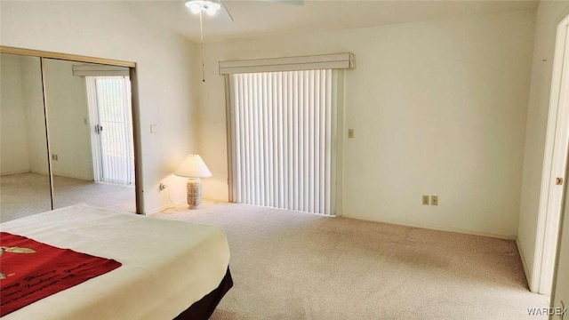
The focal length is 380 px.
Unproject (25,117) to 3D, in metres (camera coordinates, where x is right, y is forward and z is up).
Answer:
(-2.32, 3.37, 0.38)

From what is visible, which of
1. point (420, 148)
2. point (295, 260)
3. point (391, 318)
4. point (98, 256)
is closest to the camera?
point (98, 256)

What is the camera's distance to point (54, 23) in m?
3.38

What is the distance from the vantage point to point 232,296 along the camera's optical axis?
262 cm

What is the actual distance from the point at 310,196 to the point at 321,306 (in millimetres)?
2173

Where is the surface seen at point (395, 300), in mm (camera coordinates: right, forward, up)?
(751, 2555, -956)

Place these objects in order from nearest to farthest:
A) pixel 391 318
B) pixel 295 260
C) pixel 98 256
pixel 98 256 → pixel 391 318 → pixel 295 260

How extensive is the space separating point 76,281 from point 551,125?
2.89m

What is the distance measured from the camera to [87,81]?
152 inches

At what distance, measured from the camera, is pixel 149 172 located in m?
4.52

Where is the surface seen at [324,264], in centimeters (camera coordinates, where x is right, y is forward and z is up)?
(33, 315, -87)

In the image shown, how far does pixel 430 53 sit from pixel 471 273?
213 centimetres

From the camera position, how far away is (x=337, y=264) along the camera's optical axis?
3148 millimetres

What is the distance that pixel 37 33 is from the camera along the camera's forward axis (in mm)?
3256

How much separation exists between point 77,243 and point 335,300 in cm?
165

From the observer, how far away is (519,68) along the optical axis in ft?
11.3

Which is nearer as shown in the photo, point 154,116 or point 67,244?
point 67,244

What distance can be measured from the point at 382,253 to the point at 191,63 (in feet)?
11.3

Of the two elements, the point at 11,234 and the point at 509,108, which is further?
the point at 509,108

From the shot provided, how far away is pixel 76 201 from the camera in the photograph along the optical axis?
12.7 feet

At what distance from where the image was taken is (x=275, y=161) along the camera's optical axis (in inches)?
187

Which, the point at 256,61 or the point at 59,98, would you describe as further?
the point at 256,61

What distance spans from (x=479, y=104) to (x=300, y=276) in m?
2.39
